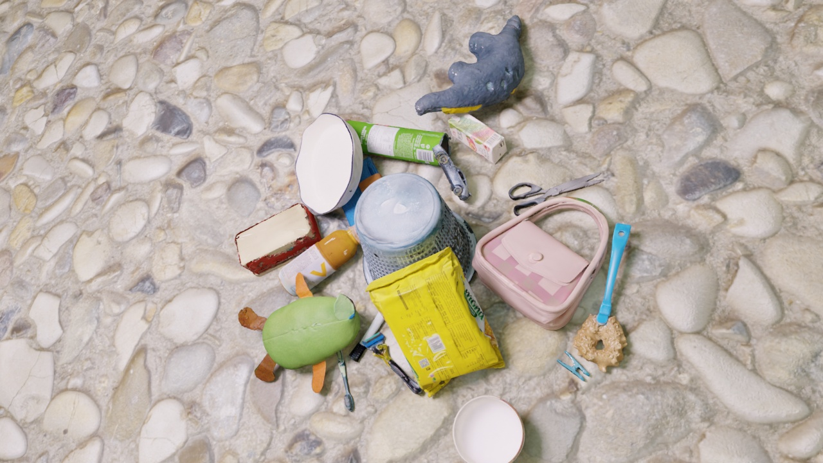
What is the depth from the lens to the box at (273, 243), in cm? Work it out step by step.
Opposite edges: (238, 259), (316, 220)
True size parallel to the image plane ~ 17.9 cm
Size in pixels = sqrt((316 - 238)**2 + (259 - 220)**2) = 87 px
Focal length ~ 590 px
Distance = focal length * true size / size in pixels = 590 * 17.9 / 87 = 121.4 cm
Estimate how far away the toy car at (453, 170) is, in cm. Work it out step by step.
Opposite edges: (438, 144), (466, 200)
True size parallel to the image plane ~ 12.0 cm
Size in pixels = sqrt((466 - 438)**2 + (200 - 144)**2) = 63 px
Distance = focal length * true size / size in pixels = 590 * 12.0 / 63 = 112.4 cm
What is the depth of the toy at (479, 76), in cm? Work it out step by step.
Opposite edges: (515, 15), (434, 112)
True size parallel to the image plane ~ 25.7 cm
Size in pixels = sqrt((515 - 434)**2 + (112 - 15)**2) = 126 px
Distance = focal length * true size / size in pixels = 590 * 25.7 / 126 = 120.3 cm
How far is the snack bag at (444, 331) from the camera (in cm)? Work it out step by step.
Opposite edges: (409, 265), (462, 375)
True size parallel to the image plane ~ 20.2 cm
Size in pixels = sqrt((462 - 409)**2 + (375 - 265)**2) = 122 px
Distance = focal length * true size / size in pixels = 590 * 20.2 / 122 = 97.7 cm
